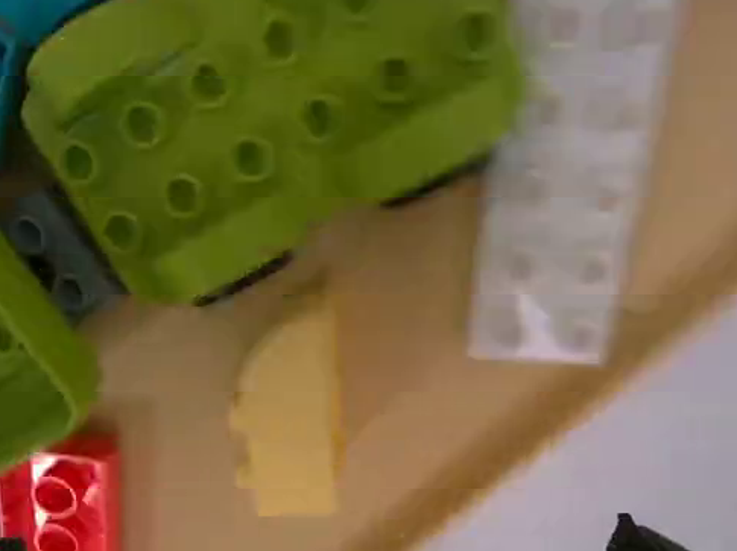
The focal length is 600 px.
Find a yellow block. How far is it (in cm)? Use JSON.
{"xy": [294, 410], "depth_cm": 13.6}
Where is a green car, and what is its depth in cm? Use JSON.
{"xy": [260, 116], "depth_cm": 12.2}
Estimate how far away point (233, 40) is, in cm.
11.8
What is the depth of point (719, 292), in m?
0.147
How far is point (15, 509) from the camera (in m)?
0.172
